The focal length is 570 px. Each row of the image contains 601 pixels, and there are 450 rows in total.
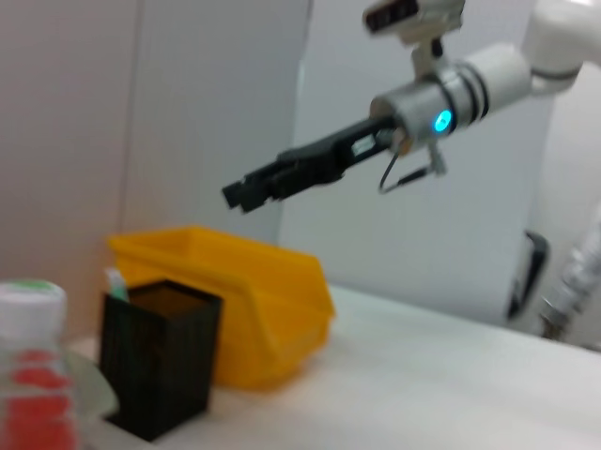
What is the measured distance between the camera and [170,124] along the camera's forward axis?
27.01 inches

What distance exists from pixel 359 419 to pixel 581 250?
67.86 inches

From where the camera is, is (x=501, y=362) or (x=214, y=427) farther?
(x=501, y=362)

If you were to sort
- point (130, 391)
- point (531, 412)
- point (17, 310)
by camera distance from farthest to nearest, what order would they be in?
point (531, 412), point (130, 391), point (17, 310)

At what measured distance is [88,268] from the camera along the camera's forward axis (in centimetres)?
61.8

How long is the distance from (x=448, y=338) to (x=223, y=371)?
36.5cm

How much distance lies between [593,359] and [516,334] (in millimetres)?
104

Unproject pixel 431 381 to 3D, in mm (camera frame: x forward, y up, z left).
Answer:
(643, -172, -153)

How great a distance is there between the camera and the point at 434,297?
0.954m

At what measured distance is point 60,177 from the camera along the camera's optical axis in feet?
1.828

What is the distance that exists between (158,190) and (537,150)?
56.7 cm

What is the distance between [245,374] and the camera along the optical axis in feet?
1.780

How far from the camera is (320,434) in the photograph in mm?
501

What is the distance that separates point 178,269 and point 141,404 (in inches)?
5.87

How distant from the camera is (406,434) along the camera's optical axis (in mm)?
520

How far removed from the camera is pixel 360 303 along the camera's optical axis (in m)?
0.902

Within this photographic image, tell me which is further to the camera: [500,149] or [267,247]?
[500,149]

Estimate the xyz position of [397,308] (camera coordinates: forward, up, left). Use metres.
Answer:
(0.897, -0.128, -0.162)

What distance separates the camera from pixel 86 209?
1.958ft

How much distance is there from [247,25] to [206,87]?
0.408 ft

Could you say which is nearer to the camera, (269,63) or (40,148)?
(40,148)

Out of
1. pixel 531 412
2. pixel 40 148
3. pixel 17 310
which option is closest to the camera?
pixel 17 310

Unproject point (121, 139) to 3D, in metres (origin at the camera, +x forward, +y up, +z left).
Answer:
(0.620, 0.095, 0.186)
